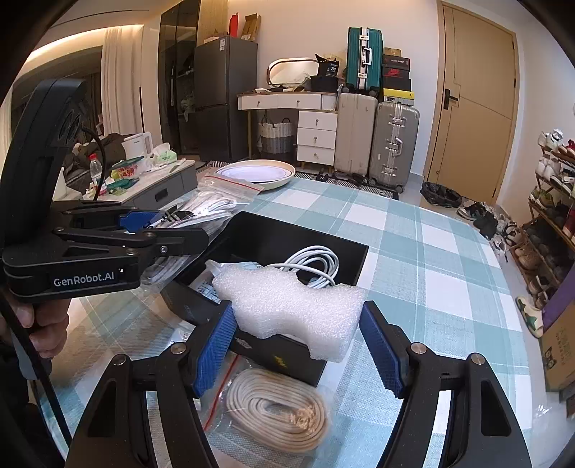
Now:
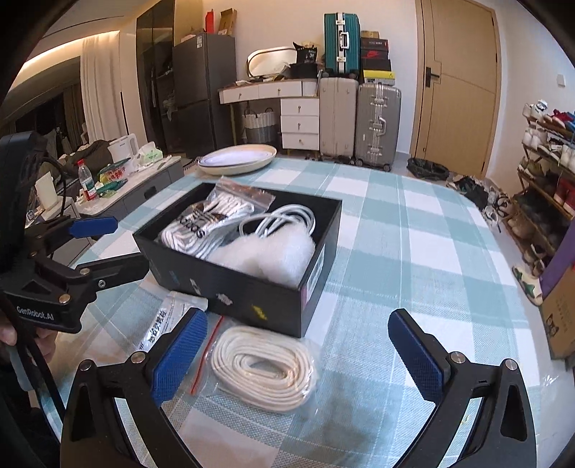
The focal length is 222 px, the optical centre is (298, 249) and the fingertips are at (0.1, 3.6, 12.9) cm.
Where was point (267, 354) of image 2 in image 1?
[283, 399]
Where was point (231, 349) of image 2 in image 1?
[247, 392]
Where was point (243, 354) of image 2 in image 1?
[259, 398]
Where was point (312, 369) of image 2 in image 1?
[327, 415]
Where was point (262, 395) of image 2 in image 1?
[276, 437]
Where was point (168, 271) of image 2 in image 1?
[182, 305]
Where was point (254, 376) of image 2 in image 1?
[270, 420]
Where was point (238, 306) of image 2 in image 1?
[256, 350]
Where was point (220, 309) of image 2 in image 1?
[236, 349]
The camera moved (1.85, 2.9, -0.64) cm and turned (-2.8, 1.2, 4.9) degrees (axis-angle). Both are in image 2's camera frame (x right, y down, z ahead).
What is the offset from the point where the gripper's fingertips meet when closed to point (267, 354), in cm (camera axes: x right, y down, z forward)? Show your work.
Match in image 1: (283, 399)
Lens distortion: too large to triangulate
Estimated depth ~ 14.7 cm
Right of the camera ~ -2.3 cm
Down from the camera ~ 7.6 cm
From the fingertips = (right, down, depth) - fingertips = (-2.3, 7.6, 14.7) - (0.1, 3.6, 12.9) = (-2.4, 4.0, 1.8) cm
Would closing now pinch that exact spot? no
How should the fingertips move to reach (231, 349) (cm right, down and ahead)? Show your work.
Match in image 1: (247, 392)
Lens distortion: too large to triangulate
Estimated depth ~ 15.1 cm
Right of the camera ~ -5.1 cm
Down from the camera ~ 7.6 cm
From the fingertips = (right, down, depth) - fingertips = (-5.1, 7.6, 15.1) - (0.1, 3.6, 12.9) = (-5.2, 4.0, 2.2) cm
Would closing now pinch that exact spot? no
